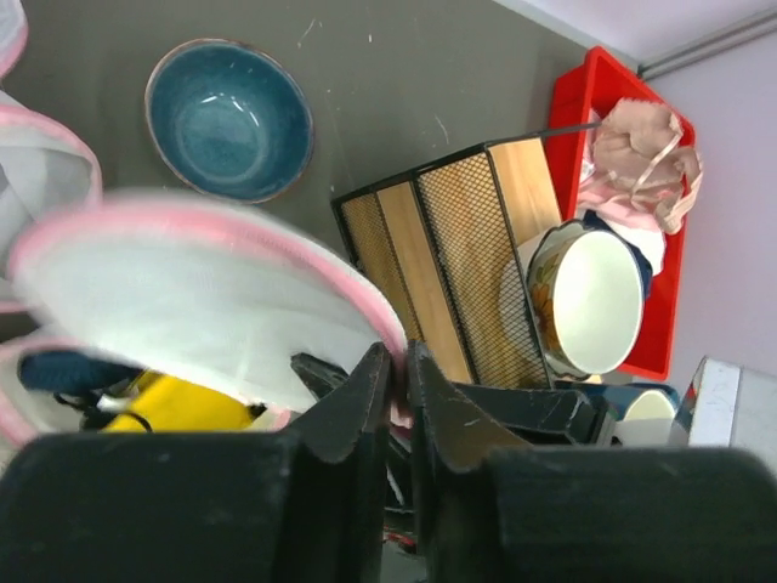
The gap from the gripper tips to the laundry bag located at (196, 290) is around 88 mm.
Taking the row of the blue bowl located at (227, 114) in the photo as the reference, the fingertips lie below it.
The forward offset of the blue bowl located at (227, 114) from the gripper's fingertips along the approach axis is 339 mm.
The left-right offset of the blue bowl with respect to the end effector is 165 mm left.
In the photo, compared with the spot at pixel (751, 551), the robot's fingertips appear higher.
